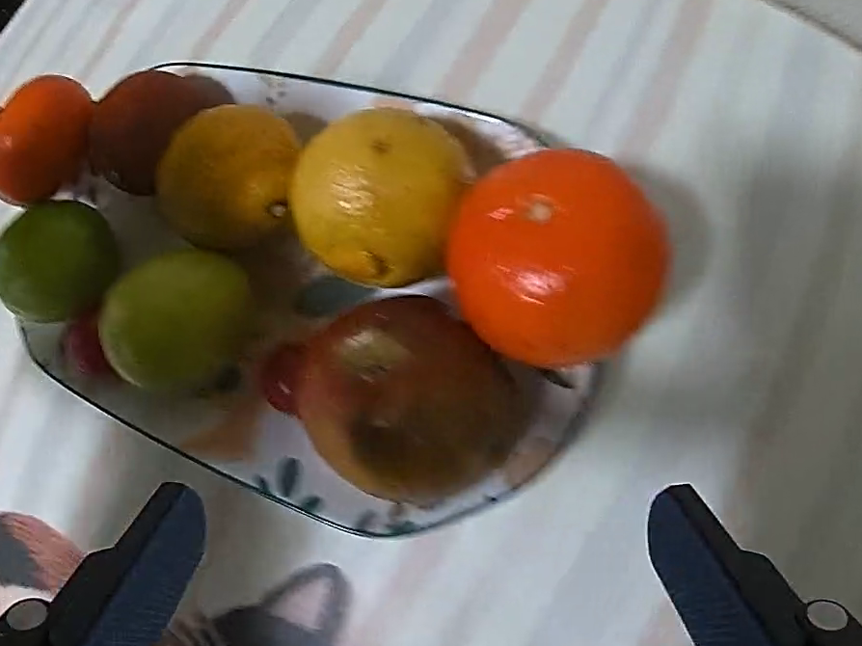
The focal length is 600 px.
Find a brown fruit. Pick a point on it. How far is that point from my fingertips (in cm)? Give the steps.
Where the fingertips would meet: pixel (429, 491), depth ≈ 12.9 cm
Brown fruit: pixel (409, 409), depth ≈ 16.0 cm
Forward = object depth − fingertip depth = 16.0 − 12.9 = 3.1 cm
Right of the fingertips ≈ -0.5 cm
Down from the fingertips ≈ -1.4 cm
Distance = √(forward² + right² + down²) = √(3.1² + (-0.5)² + (-1.4)²) = 3.4 cm
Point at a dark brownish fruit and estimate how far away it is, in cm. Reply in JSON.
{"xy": [136, 121], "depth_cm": 21.0}
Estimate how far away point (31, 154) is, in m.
0.204
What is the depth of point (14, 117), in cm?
19.9
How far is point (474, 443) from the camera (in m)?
0.164
